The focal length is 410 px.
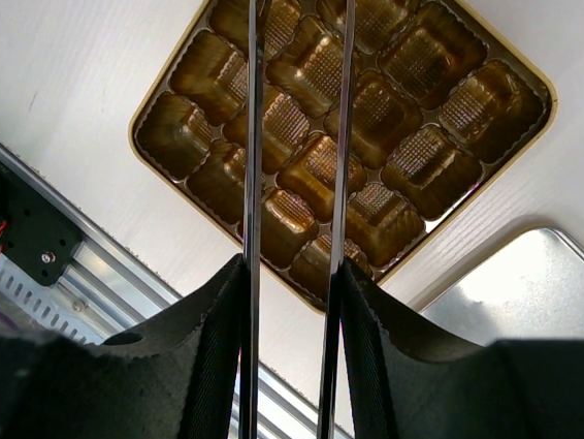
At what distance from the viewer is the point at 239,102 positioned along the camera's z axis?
0.882 ft

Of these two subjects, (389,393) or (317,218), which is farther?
(317,218)

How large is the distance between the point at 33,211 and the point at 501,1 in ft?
1.258

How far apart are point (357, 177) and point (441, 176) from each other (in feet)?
0.169

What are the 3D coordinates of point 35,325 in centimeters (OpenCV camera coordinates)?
(-25.0, 10.4, 39.6)

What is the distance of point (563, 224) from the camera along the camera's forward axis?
257mm

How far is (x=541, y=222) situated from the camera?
26.0 cm

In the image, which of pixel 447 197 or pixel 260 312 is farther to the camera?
pixel 260 312

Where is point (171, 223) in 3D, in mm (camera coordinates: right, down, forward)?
(-97, 3, 327)

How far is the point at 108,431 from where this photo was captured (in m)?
0.045

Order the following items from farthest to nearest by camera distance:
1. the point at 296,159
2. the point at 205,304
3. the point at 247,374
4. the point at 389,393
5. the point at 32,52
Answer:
the point at 32,52
the point at 296,159
the point at 247,374
the point at 205,304
the point at 389,393

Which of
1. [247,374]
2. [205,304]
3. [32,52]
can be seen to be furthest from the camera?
[32,52]

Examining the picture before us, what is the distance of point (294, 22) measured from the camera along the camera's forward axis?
9.43 inches

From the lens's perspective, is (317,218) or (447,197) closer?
(447,197)

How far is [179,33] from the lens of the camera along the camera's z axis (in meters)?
0.279

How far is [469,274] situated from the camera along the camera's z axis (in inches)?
11.05

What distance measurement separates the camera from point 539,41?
231 millimetres

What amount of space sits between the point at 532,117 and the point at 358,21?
0.371 feet

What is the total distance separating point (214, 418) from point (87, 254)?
32.0cm

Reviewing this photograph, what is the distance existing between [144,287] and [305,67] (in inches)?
9.02

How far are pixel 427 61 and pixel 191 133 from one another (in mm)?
160

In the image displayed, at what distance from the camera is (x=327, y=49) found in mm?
245

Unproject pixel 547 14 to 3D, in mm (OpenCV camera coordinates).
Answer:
(147, -118, 226)
